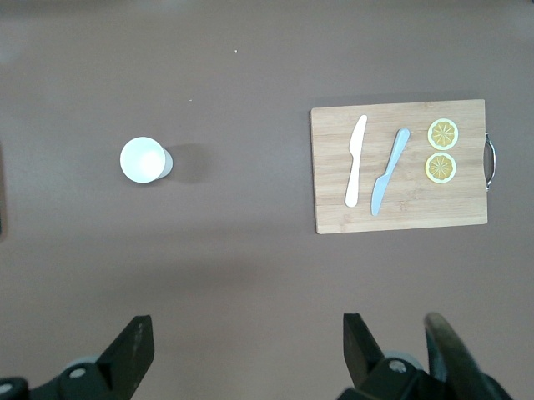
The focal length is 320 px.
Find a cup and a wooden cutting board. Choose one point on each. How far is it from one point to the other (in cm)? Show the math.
Cup: pixel (145, 160), depth ≈ 56.5 cm
Wooden cutting board: pixel (415, 202), depth ≈ 61.6 cm
Gap across the image ≈ 50.3 cm
Depth gap = 61.6 - 56.5 = 5.1 cm
Distance = √(gap across the image² + depth gap²) = √(50.3² + 5.1²) = 50.6 cm
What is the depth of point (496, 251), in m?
0.63
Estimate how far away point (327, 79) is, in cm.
61.3
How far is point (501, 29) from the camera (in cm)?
60.8
